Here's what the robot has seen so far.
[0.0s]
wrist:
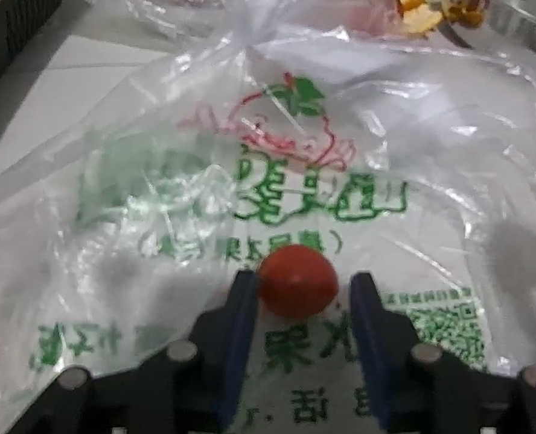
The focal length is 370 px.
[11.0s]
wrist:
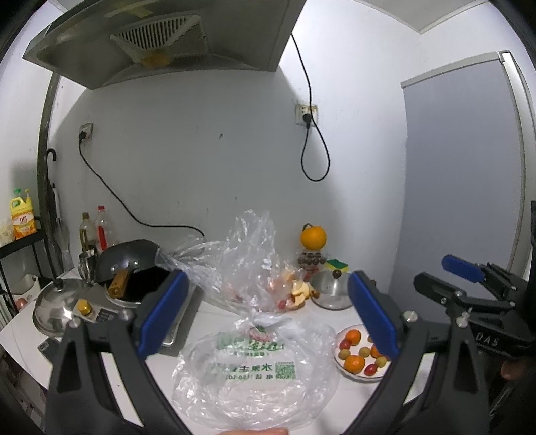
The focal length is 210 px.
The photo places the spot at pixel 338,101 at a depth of 751 mm.
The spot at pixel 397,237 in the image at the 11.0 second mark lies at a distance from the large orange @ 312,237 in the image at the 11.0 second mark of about 556 mm.
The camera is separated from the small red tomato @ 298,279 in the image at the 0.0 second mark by 119 mm.
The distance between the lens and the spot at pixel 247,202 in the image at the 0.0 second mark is 168 mm.
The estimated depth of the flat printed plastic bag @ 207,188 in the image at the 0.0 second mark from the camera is 162 mm.
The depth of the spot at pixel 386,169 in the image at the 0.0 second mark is 157 mm.
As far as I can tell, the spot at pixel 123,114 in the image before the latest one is 149 mm from the camera.
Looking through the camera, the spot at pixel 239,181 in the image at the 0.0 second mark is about 173 mm away.
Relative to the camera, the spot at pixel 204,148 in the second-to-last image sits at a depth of 159 mm.
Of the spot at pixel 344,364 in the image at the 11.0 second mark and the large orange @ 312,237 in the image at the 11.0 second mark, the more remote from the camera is the large orange @ 312,237 in the image at the 11.0 second mark.
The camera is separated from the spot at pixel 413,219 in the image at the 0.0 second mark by 165 mm.
